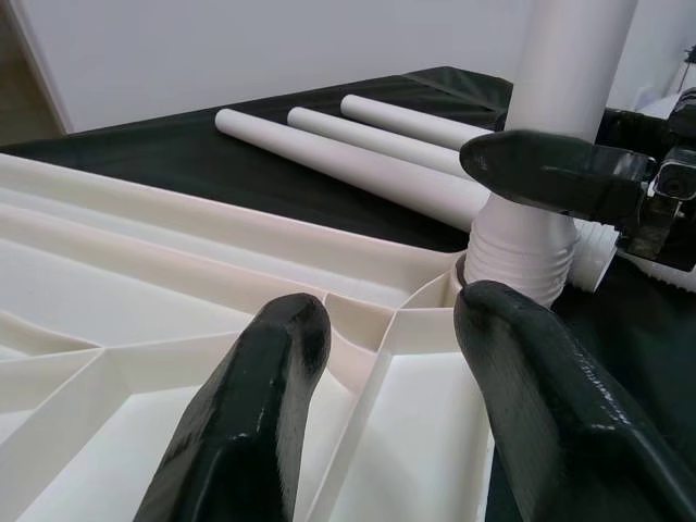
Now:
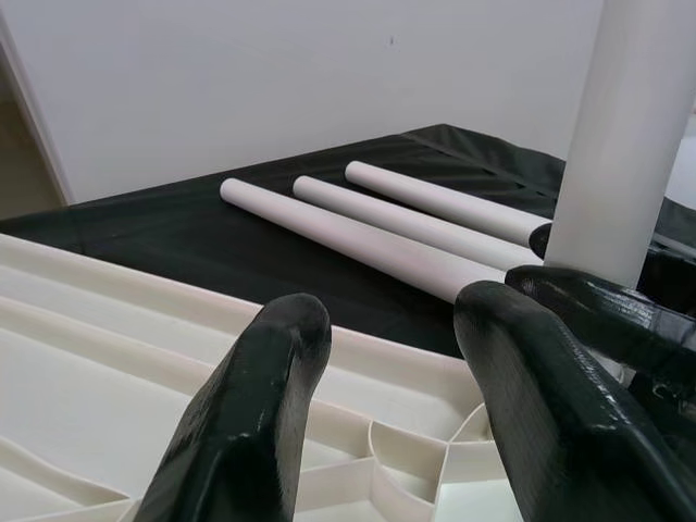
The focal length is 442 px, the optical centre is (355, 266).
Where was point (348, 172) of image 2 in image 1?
[344, 104]
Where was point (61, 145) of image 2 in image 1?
[58, 74]
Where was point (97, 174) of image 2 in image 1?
[96, 106]
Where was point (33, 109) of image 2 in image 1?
[28, 35]
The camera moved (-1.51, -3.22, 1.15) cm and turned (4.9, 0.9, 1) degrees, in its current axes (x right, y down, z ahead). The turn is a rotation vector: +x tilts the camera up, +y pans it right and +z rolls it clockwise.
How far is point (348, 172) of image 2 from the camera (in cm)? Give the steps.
Same point in image 1: (344, 104)
Lens distortion: small
Corrected for the turn = (344, 104) rotated by (-4.9, -0.9, -1) degrees = (335, 146)
Parallax in y = 146 - 172 = -26 px
Pixels from centre = 146 - 266 = -120 px
Depth = (focal length · move down - pixels from centre · move ahead) / parallax = (442 · (-3.22) - (-120) · 1.15) / (-26) = (-1423.24 - (-138)) / (-26) = -1285.24 / (-26) = 49.4 cm
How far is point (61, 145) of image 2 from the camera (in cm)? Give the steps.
Same point in image 1: (58, 74)
Lens distortion: too large to triangulate
Estimated depth ≈ 50.0 cm
